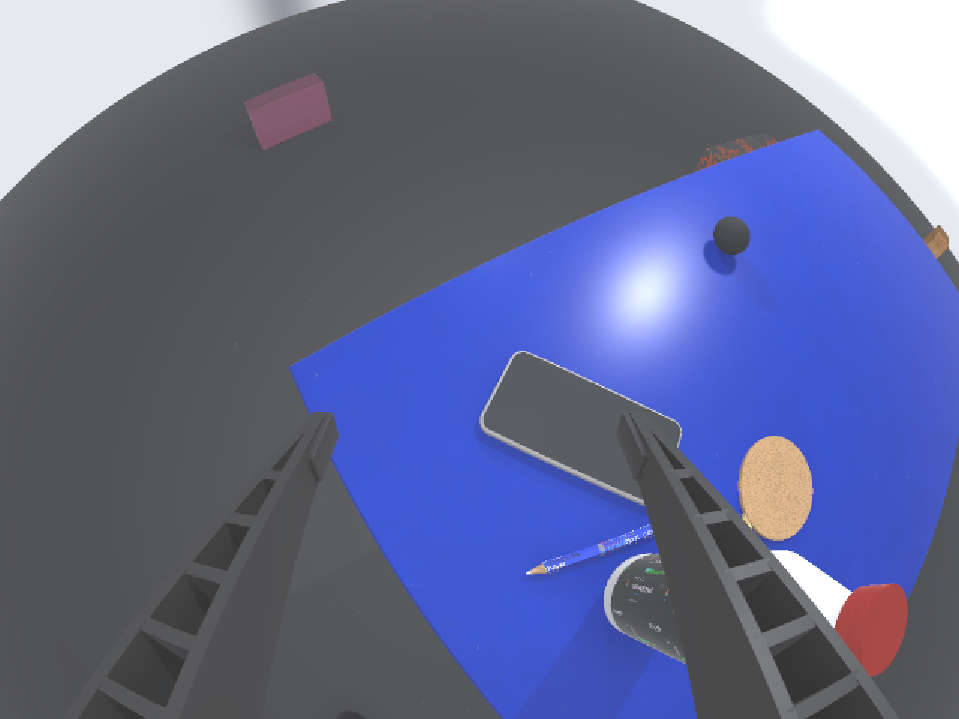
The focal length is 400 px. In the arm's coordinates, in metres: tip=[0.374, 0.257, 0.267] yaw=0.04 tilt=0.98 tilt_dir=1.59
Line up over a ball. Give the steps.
Ball: pixel (731, 235)
Where the gripper would land if lowered vertically: (470, 493)
Gap right in the picture ≈ 0.268 m
Gap up in the picture ≈ 0.232 m
Picture right, in the arm's axes = (cos(yaw), sin(yaw)) = (cos(0.04), sin(0.04)) = (0.999, 0.040)
Picture up, in the arm's axes = (-sin(yaw), cos(yaw)) = (-0.040, 0.999)
Move = gap right · picture right + gap up · picture up = 0.268 · (0.999, 0.040) + 0.232 · (-0.040, 0.999) = (0.258, 0.242) m
Goal = tip + move = (0.374, 0.257) + (0.258, 0.242) = (0.632, 0.499) m
Distance to move = √(0.258² + 0.242²) = 0.354 m
Lined up to begin with (within 0.02 m)? 0.354 ≥ 0.02, so no
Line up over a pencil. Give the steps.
Pencil: pixel (592, 551)
Where the gripper would land if lowered vertically: (470, 493)
Gap right in the picture ≈ 0.082 m
Gap up in the picture ≈ -0.044 m
Picture right, in the arm's axes = (cos(yaw), sin(yaw)) = (cos(0.04), sin(0.04)) = (0.999, 0.040)
Picture up, in the arm's axes = (-sin(yaw), cos(yaw)) = (-0.040, 0.999)
Move = gap right · picture right + gap up · picture up = 0.082 · (0.999, 0.040) + (-0.044) · (-0.040, 0.999) = (0.084, -0.041) m
Goal = tip + move = (0.374, 0.257) + (0.084, -0.041) = (0.458, 0.216) m
Distance to move = √(0.084² + (-0.041)²) = 0.093 m
Lined up to begin with (within 0.02 m)? 0.093 ≥ 0.02, so no
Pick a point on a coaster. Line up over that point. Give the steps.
Coaster: pixel (775, 489)
Where the gripper would land if lowered vertically: (470, 493)
Gap right in the picture ≈ 0.258 m
Gap up in the picture ≈ -0.017 m
Picture right, in the arm's axes = (cos(yaw), sin(yaw)) = (cos(0.04), sin(0.04)) = (0.999, 0.040)
Picture up, in the arm's axes = (-sin(yaw), cos(yaw)) = (-0.040, 0.999)
Move = gap right · picture right + gap up · picture up = 0.258 · (0.999, 0.040) + (-0.017) · (-0.040, 0.999) = (0.258, -0.007) m
Goal = tip + move = (0.374, 0.257) + (0.258, -0.007) = (0.632, 0.250) m
Distance to move = √(0.258² + (-0.007)²) = 0.258 m
Lined up to begin with (within 0.02 m)? 0.258 ≥ 0.02, so no
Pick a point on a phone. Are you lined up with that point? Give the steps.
Phone: pixel (567, 421)
Where the gripper would land if lowered vertically: (470, 493)
Gap right in the picture ≈ 0.069 m
Gap up in the picture ≈ 0.050 m
Picture right, in the arm's axes = (cos(yaw), sin(yaw)) = (cos(0.04), sin(0.04)) = (0.999, 0.040)
Picture up, in the arm's axes = (-sin(yaw), cos(yaw)) = (-0.040, 0.999)
Move = gap right · picture right + gap up · picture up = 0.069 · (0.999, 0.040) + 0.050 · (-0.040, 0.999) = (0.067, 0.053) m
Goal = tip + move = (0.374, 0.257) + (0.067, 0.053) = (0.441, 0.310) m
Distance to move = √(0.067² + 0.053²) = 0.085 m
Lined up (within 0.02 m)? 0.085 ≥ 0.02, so no
